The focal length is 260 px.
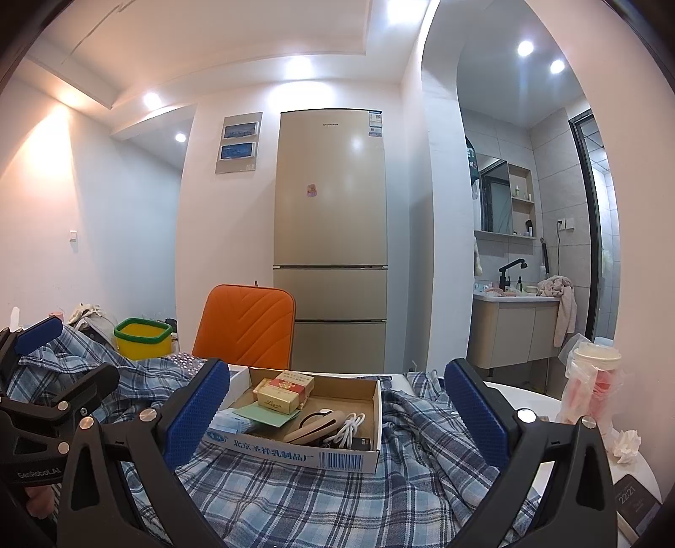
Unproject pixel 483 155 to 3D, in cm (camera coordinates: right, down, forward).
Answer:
(112.4, -98.9, 158.1)

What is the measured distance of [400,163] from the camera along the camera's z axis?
5.369 ft

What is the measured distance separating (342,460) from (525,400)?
0.37 metres

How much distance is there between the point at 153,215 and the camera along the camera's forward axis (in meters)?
2.63

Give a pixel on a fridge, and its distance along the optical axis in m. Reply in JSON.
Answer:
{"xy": [330, 236], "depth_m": 1.153}

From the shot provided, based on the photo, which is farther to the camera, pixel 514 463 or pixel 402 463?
pixel 402 463

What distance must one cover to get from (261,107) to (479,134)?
1.73 metres

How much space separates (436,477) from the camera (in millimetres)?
216

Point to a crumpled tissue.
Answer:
(627, 442)

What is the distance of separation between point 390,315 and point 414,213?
690mm

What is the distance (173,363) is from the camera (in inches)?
17.58

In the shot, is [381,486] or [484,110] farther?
[484,110]

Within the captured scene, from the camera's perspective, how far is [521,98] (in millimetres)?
1218

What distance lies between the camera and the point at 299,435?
248 mm

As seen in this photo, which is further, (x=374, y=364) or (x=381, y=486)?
(x=374, y=364)

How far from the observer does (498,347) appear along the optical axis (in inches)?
49.46

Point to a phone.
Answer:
[637,503]

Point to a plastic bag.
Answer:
(595, 379)

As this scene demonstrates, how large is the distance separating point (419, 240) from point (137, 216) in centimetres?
307.9

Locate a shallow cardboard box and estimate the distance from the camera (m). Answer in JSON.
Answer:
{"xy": [304, 452], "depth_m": 0.244}

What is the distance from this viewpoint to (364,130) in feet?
3.67

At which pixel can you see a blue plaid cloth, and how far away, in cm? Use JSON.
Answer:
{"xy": [295, 497], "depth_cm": 19.7}

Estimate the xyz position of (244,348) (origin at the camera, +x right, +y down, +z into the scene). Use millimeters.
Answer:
(-245, 170, 643)
